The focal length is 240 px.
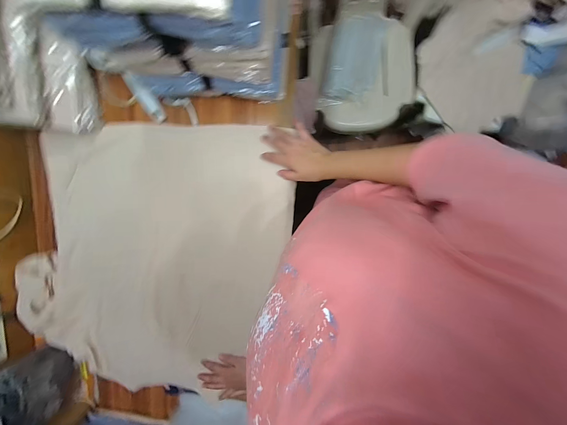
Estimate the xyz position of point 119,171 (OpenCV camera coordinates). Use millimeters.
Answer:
(-377, -94, 546)

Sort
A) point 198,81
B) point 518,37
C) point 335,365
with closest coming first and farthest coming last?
point 335,365 → point 198,81 → point 518,37

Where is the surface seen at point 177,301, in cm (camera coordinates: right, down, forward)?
(-25.4, 21.4, 56.9)

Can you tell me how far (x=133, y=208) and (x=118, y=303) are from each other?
0.806 feet

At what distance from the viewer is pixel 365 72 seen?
0.886 meters

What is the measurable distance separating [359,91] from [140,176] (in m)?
0.793

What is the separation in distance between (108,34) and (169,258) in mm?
426

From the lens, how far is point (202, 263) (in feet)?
1.813

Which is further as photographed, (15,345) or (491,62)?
(491,62)

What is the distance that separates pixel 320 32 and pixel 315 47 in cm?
5.4

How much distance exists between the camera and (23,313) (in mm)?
562

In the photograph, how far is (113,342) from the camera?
0.600 meters

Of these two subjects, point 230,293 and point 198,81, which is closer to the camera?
point 198,81

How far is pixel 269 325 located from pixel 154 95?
0.498 meters

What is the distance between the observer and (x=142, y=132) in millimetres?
527

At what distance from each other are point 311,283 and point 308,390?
88 millimetres

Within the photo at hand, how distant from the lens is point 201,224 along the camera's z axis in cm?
55.2

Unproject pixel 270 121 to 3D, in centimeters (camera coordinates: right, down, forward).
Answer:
(-2.8, -19.4, 51.1)

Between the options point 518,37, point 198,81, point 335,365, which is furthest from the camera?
point 518,37

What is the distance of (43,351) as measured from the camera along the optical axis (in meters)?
0.575

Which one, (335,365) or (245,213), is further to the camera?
(245,213)

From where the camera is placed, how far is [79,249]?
579 mm

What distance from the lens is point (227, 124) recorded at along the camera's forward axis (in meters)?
0.515
